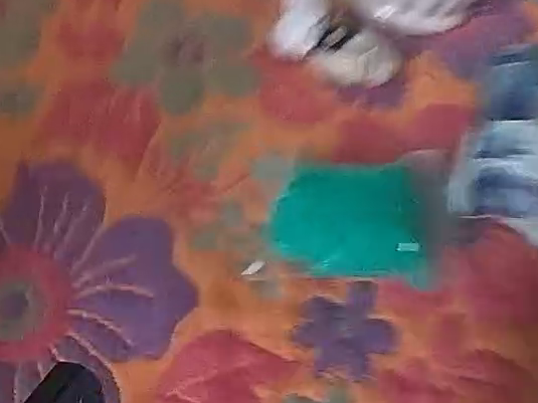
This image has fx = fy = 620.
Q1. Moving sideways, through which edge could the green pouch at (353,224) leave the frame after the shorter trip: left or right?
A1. right

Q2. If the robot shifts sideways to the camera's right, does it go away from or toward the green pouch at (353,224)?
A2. toward

